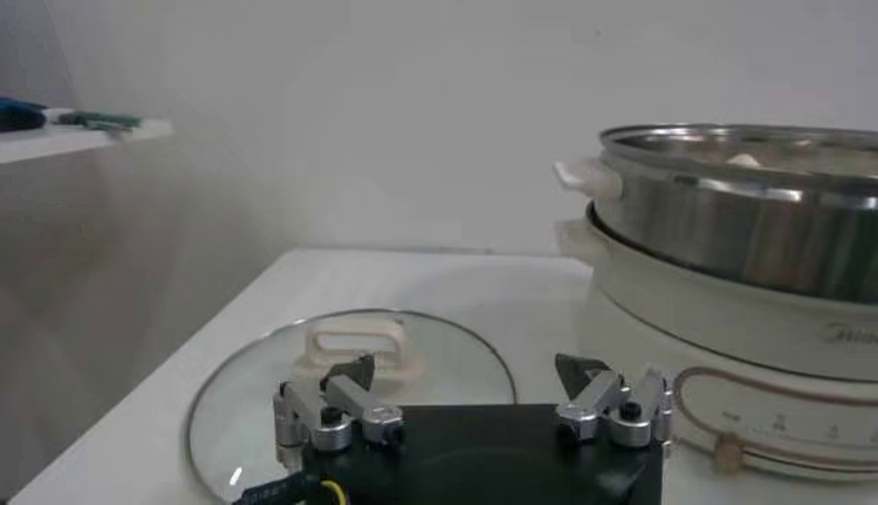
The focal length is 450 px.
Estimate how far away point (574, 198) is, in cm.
69.1
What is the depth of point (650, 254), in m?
0.33
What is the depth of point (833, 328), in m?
0.27
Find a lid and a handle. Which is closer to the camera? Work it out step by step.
Lid: pixel (441, 367), depth ≈ 44.6 cm
Handle: pixel (586, 177), depth ≈ 36.1 cm
Compare the depths: 36.1 < 44.6
Closer to the camera: handle
